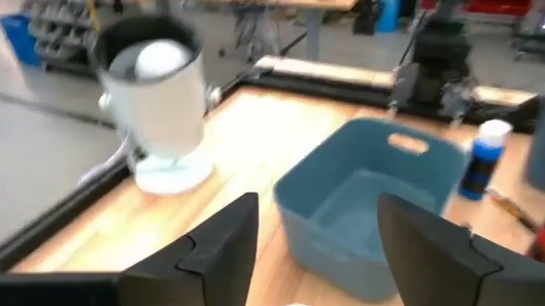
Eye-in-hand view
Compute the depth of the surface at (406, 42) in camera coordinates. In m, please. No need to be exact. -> Around 3.5 meters.
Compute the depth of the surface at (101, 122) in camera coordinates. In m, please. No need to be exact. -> Around 2.4 meters.
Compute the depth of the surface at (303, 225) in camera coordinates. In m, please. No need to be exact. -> Around 0.3 meters.
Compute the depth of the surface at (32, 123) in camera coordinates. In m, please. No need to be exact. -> Around 2.4 meters.
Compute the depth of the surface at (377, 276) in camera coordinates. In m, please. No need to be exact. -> Around 0.3 meters.
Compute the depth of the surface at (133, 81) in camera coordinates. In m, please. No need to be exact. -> Around 0.3 meters.
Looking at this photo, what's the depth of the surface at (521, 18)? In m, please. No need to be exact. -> 3.4 meters.
